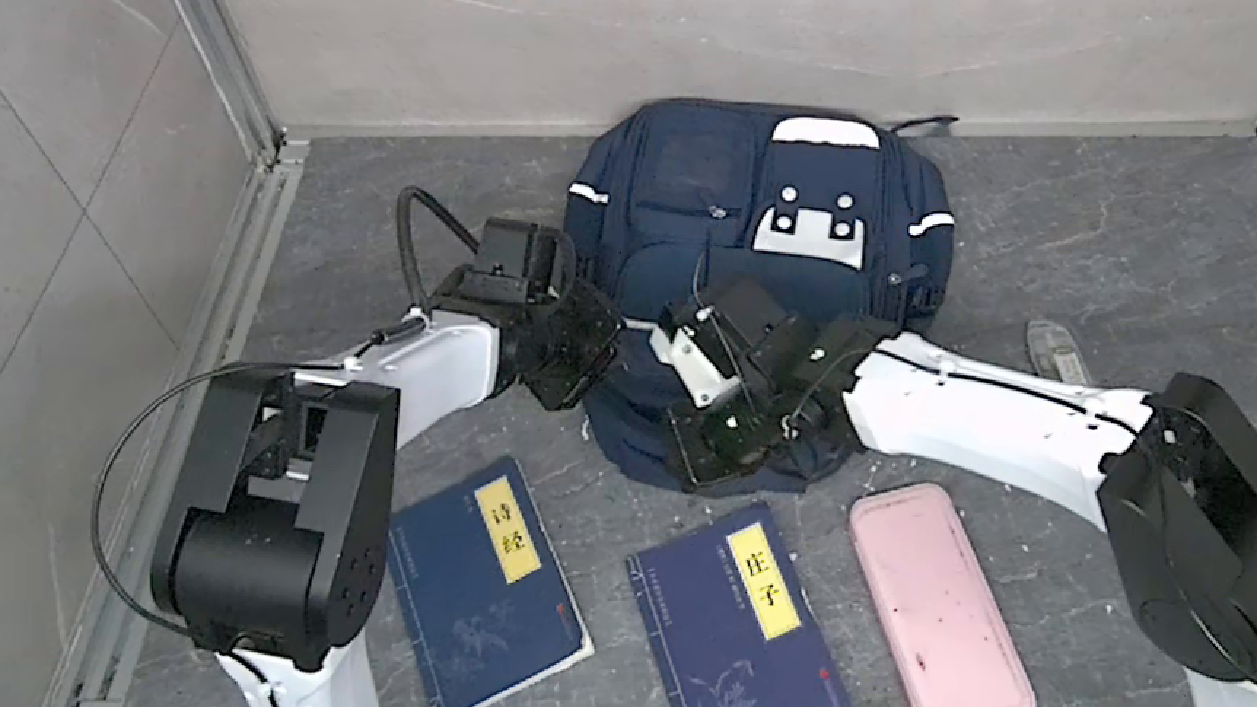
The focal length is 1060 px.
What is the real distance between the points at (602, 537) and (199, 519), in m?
0.46
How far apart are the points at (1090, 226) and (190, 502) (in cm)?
92.8
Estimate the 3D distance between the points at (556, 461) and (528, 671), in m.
0.19
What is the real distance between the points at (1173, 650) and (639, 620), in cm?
45.9
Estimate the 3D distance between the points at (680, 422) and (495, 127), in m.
0.57
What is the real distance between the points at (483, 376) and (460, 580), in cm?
27.4
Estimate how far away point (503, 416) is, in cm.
100.0
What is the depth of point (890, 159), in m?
1.14
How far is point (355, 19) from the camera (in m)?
1.15
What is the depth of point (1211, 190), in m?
1.19
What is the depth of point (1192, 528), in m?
0.51
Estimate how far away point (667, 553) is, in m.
0.91
